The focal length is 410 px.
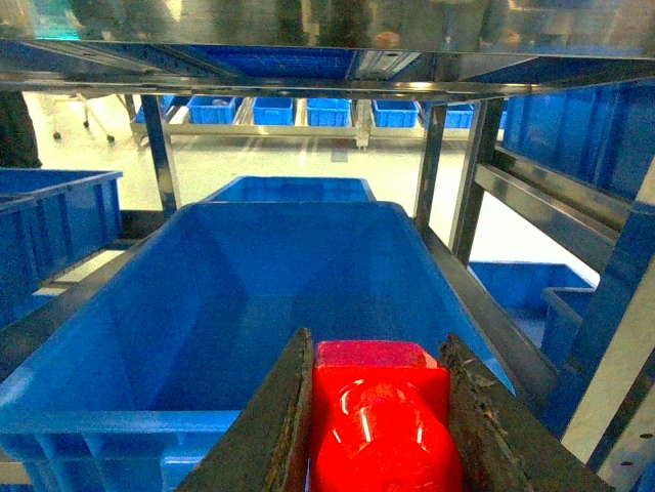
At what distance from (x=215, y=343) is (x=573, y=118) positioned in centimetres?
72.4

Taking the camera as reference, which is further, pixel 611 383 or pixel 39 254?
pixel 39 254

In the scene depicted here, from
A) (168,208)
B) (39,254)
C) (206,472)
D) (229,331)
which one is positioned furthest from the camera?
(168,208)

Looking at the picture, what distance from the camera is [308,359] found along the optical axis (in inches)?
3.43

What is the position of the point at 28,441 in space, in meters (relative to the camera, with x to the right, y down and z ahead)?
(-0.178, 0.108, 0.241)

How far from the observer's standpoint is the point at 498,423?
68 mm

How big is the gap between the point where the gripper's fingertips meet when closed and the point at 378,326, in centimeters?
51.7

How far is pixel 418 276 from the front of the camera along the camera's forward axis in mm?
458

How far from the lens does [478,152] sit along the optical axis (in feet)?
3.111

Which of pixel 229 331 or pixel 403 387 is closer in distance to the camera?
pixel 403 387

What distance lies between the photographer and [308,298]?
2.233 feet

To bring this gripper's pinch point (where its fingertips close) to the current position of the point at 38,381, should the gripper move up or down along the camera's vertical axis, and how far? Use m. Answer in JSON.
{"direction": "down", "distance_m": 0.061}

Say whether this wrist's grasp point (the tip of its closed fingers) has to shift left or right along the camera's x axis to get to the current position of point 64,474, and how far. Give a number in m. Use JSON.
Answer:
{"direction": "left", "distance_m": 0.171}

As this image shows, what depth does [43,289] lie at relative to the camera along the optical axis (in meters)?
0.833

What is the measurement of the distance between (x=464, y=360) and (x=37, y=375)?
300 millimetres

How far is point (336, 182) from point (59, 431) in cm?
90.4

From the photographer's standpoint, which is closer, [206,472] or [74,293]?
[206,472]

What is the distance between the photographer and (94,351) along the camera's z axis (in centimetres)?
33.8

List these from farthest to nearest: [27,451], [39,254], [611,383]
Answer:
[39,254] → [611,383] → [27,451]

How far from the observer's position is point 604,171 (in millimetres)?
609

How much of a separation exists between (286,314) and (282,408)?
0.579 meters

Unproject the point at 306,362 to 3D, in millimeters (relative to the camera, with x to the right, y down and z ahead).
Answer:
(-5, 22, 86)

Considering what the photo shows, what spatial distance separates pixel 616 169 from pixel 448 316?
42.2cm

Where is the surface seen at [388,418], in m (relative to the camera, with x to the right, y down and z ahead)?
(0.010, 0.030, 0.075)

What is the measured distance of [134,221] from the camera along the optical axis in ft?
3.641

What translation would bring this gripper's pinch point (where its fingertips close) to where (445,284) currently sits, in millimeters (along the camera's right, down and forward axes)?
(100, 4, 295)

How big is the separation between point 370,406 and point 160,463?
0.704 feet
